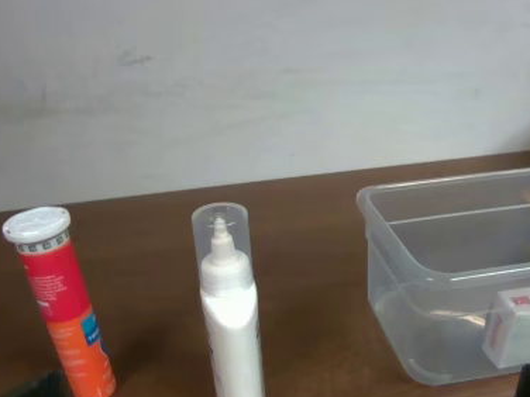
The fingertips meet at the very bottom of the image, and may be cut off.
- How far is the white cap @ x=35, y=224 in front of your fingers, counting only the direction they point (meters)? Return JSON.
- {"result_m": 0.155}
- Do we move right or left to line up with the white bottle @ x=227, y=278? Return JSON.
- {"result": "left"}
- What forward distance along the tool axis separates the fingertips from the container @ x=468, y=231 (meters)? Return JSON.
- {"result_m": 0.285}
